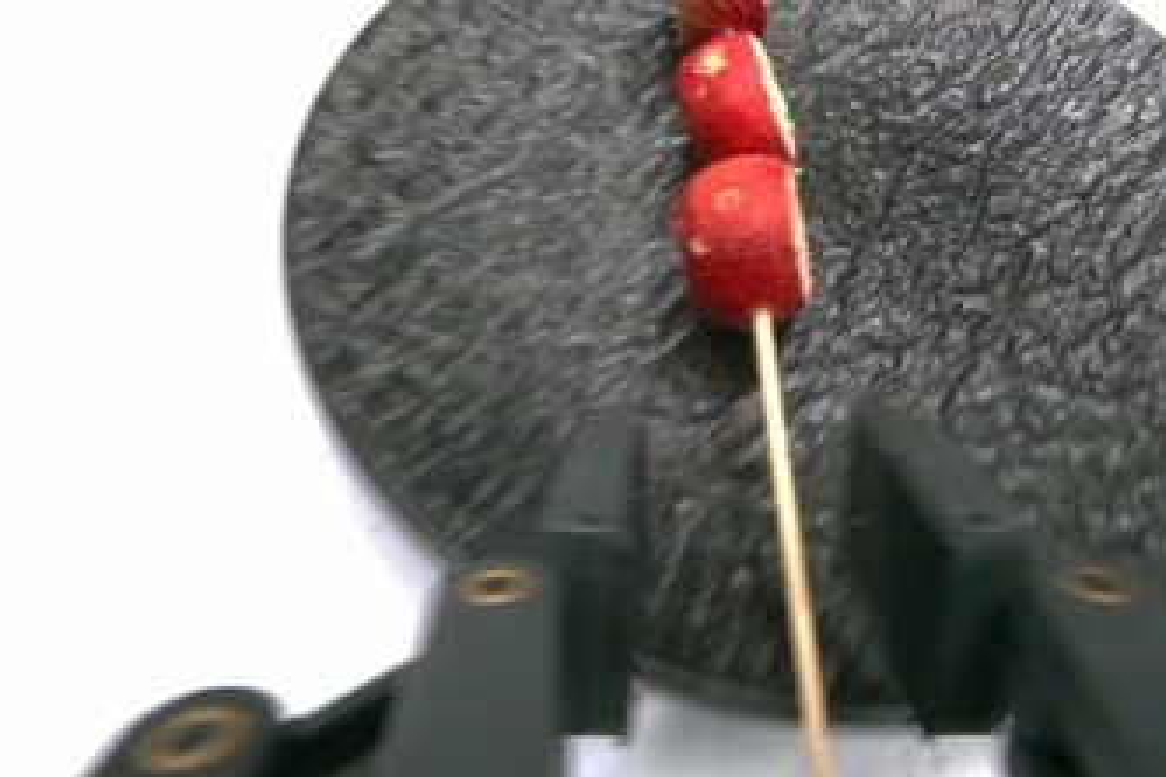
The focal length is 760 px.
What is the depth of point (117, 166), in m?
0.169
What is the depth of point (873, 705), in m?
0.105
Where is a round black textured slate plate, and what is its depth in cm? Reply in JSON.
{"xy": [1073, 302], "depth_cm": 15.8}
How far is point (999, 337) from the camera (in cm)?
15.5
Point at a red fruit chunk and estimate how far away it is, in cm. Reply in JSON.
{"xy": [744, 243], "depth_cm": 12.4}
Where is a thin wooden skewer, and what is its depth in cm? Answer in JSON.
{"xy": [810, 631], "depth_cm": 11.2}
